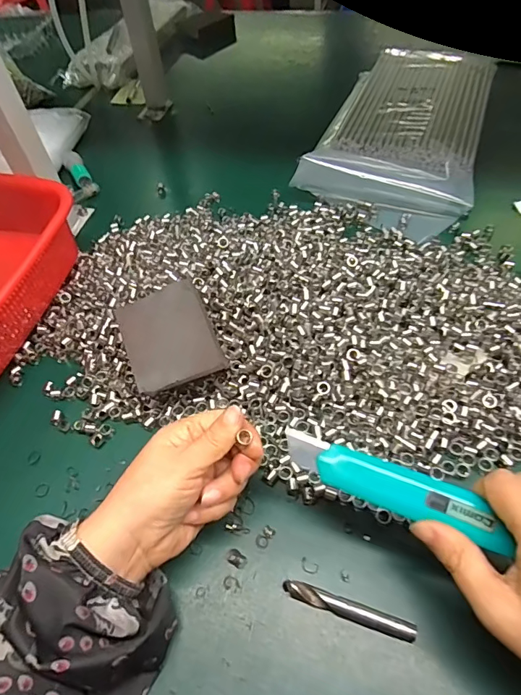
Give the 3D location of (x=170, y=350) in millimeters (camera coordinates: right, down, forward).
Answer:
(-71, 3, 349)

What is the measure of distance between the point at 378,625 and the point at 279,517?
0.287 feet

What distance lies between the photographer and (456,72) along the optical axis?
2.164 feet

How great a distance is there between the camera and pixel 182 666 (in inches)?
10.36

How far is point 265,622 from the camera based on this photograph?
27.5cm

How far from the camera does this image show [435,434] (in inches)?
13.17

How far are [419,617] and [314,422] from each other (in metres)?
0.142

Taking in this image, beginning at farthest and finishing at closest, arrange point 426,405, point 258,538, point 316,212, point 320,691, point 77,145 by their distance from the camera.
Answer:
point 77,145 > point 316,212 > point 426,405 > point 258,538 > point 320,691

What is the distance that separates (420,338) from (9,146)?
0.442 metres

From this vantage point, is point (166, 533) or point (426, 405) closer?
point (166, 533)

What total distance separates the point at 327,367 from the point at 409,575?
0.515 feet

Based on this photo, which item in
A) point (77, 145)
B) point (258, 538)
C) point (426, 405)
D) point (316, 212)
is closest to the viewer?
point (258, 538)

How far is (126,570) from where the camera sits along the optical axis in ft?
0.832

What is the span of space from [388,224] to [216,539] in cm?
38.2

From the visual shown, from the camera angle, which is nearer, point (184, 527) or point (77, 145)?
point (184, 527)

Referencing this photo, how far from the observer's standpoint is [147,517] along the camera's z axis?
25.0 cm

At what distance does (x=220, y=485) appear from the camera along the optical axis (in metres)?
0.277

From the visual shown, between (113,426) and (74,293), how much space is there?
154 millimetres

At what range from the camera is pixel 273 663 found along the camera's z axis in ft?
0.857

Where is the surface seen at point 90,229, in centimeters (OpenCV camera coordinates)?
(-21.2, -14.8, 55.5)

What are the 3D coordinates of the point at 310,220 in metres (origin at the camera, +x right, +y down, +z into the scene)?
(0.057, -0.147, 0.513)

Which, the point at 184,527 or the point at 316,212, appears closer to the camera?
the point at 184,527

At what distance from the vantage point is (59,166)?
2.048 feet
